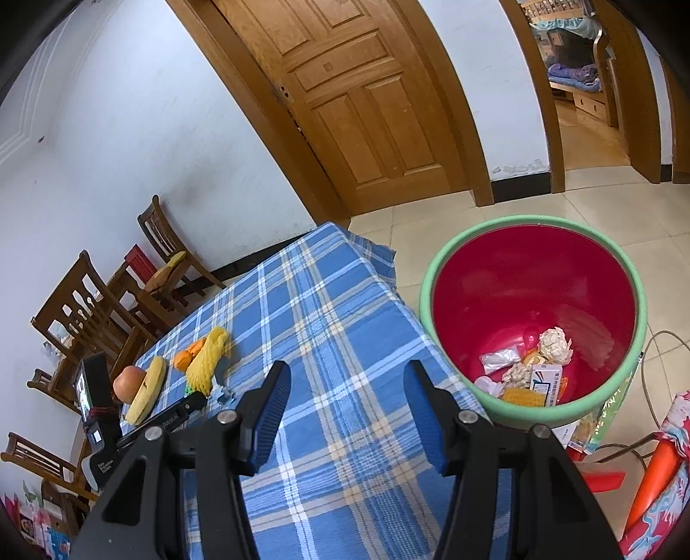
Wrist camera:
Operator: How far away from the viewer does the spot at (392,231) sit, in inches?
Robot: 53.9
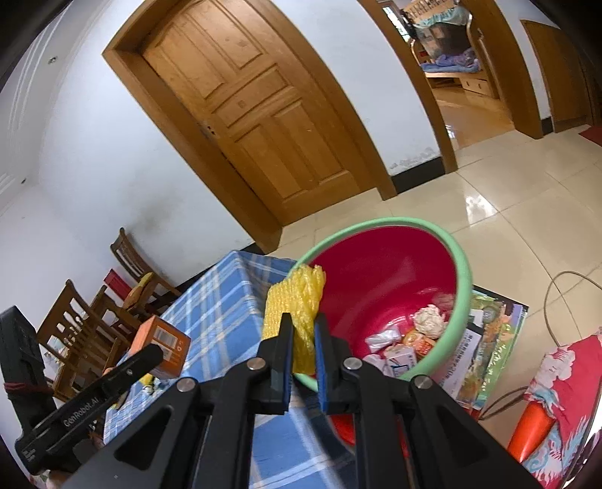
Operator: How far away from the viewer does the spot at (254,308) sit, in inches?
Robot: 12.4
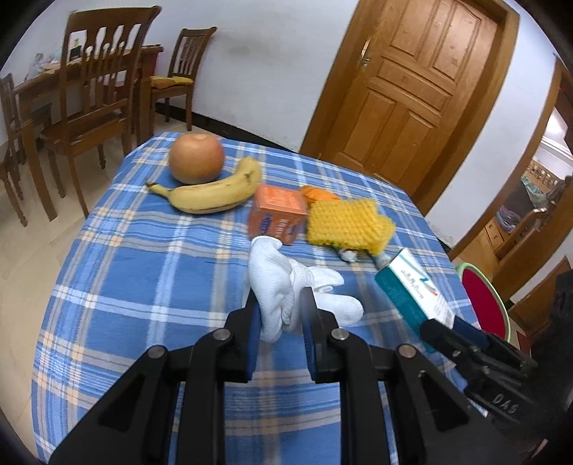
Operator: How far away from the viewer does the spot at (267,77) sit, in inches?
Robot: 47.0
